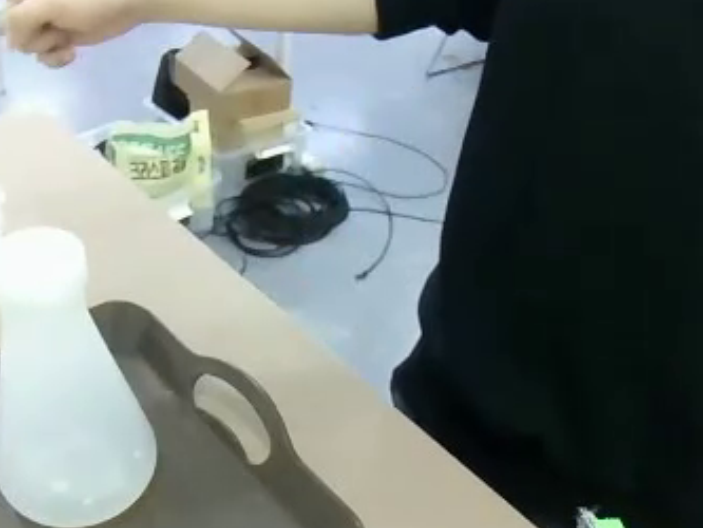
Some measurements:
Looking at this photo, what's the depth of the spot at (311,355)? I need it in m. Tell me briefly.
Measured from the camera, the spot at (311,355) is 0.573m away.
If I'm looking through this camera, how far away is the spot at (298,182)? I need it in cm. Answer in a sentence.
The z-distance from the camera to the spot at (298,182) is 218.8cm.
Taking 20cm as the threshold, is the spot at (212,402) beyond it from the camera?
Yes.
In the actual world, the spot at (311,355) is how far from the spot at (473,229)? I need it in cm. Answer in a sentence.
In the real scene, the spot at (311,355) and the spot at (473,229) are separated by 15.5cm, point to point.
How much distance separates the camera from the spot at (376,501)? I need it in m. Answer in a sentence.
From where the picture was taken, the spot at (376,501) is about 0.471m away.
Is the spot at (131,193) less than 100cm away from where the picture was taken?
Yes.
